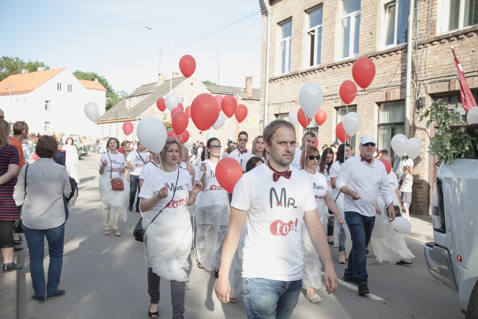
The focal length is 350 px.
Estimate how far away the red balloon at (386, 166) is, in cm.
664.5
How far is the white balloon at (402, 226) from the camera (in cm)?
540.2
